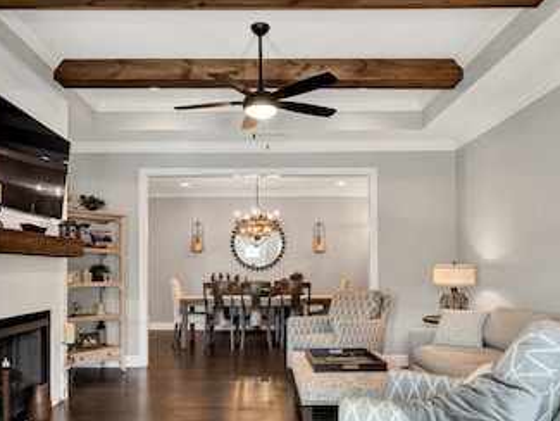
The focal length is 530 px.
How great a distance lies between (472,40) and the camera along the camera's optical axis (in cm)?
445

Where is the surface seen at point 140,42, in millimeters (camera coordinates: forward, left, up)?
(4378, 1121, 1318)

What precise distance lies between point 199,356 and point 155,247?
12.8ft

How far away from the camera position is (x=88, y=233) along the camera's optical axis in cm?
588

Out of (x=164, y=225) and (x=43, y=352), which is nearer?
(x=43, y=352)

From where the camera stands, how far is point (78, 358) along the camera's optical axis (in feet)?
17.7

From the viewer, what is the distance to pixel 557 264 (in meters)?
4.31

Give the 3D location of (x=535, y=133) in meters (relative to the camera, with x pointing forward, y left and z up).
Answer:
(4.78, -2.18, 0.63)

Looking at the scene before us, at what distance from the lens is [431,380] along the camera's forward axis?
106 inches

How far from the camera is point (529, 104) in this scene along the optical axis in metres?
4.88

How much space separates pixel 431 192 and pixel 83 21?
4396 mm

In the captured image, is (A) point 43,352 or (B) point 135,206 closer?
(A) point 43,352

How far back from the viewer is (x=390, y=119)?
20.2 feet

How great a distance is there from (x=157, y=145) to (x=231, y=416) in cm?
352

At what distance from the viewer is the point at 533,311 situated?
4497mm

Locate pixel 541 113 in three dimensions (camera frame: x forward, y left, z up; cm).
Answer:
(467, -217, 79)

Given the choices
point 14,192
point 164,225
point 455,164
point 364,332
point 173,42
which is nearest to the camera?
point 14,192

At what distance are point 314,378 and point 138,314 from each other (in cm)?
340

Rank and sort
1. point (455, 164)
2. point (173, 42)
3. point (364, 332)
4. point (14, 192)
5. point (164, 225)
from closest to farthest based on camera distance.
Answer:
1. point (14, 192)
2. point (173, 42)
3. point (364, 332)
4. point (455, 164)
5. point (164, 225)

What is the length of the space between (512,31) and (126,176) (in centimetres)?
433

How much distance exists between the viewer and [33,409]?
3710 millimetres

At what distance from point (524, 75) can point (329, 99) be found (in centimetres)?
202
